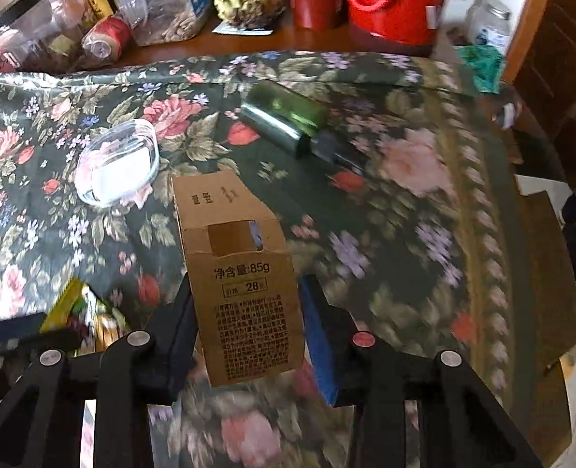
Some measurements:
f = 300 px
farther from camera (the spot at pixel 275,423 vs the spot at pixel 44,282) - the spot at pixel 44,282
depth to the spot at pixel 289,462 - 13cm
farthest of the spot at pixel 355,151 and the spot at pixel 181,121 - the spot at pixel 181,121
